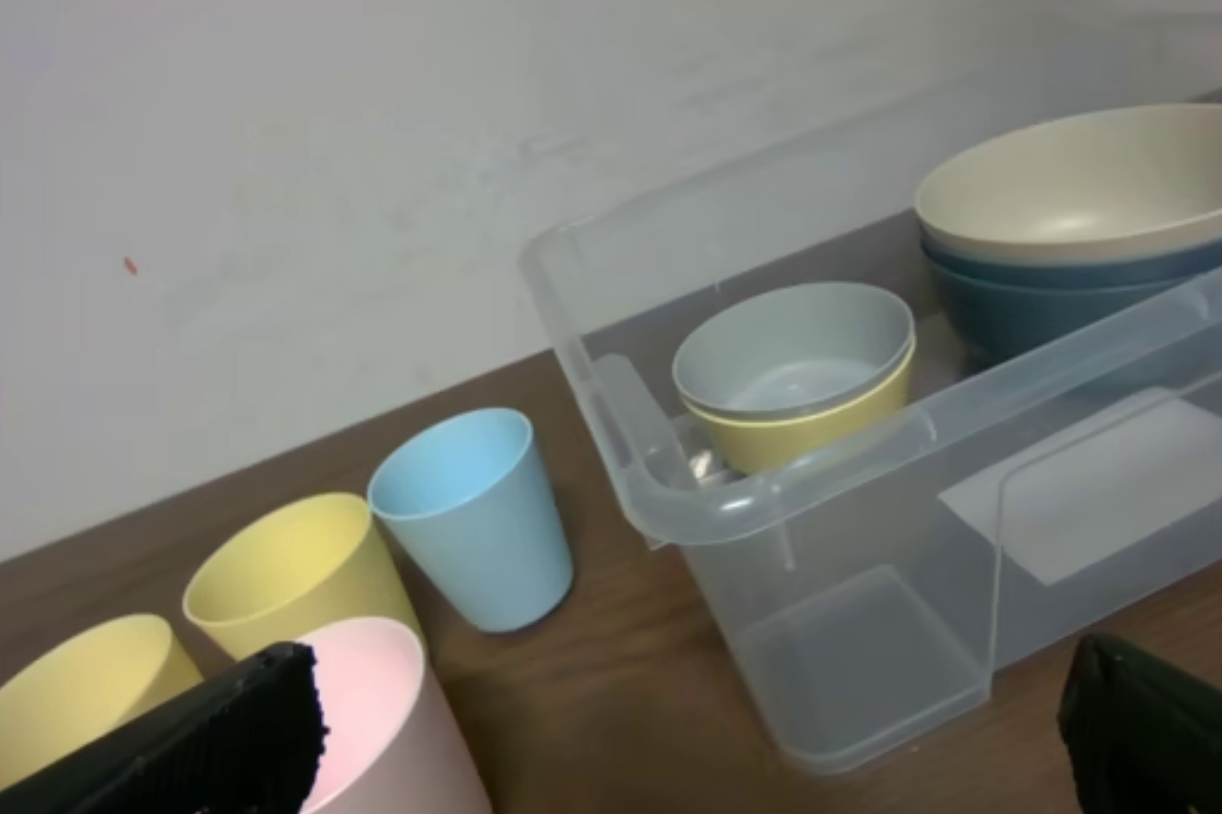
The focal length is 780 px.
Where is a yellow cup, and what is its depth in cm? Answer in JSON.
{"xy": [289, 546], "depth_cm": 34.7}
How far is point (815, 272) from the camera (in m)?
0.455
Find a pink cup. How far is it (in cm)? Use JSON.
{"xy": [399, 783], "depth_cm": 21.9}
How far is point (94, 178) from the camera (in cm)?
49.6
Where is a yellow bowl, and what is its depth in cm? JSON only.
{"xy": [757, 445], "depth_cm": 35.7}
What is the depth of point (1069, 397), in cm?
19.5
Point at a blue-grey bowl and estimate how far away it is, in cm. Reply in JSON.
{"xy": [1141, 267], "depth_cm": 31.1}
